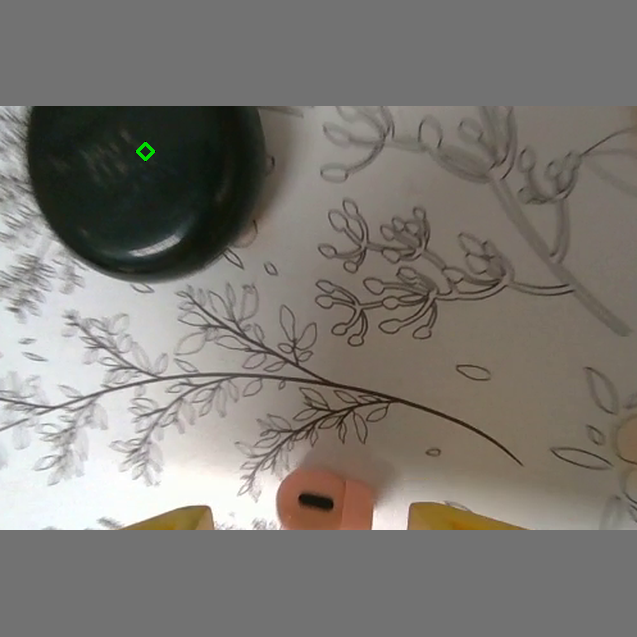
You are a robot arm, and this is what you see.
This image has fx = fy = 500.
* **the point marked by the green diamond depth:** 9.0 centimetres
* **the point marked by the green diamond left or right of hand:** left
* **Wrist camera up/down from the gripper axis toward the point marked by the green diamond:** up
